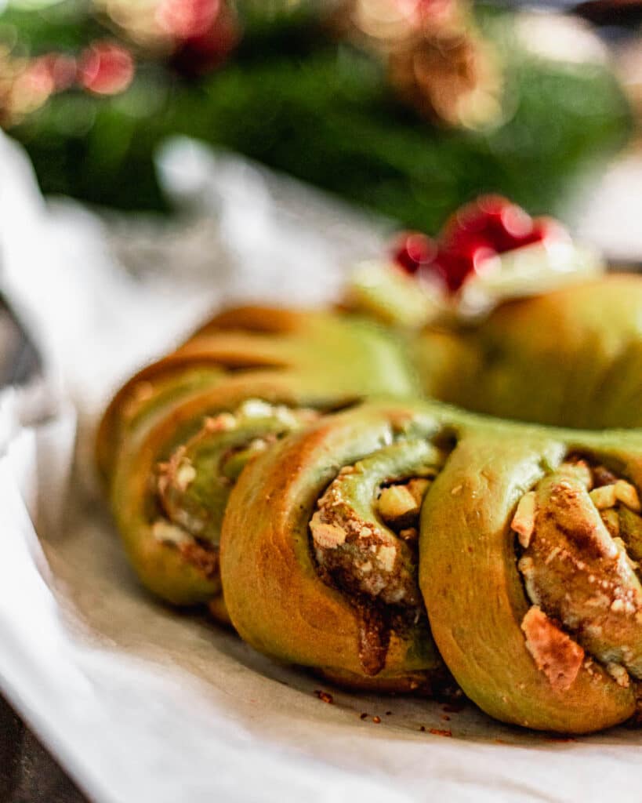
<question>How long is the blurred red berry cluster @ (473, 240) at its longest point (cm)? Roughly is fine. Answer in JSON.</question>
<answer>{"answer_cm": 5}</answer>
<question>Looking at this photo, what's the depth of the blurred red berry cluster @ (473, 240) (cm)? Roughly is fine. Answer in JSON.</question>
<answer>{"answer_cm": 42}</answer>
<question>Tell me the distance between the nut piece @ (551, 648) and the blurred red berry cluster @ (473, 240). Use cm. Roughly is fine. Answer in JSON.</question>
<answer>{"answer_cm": 17}</answer>
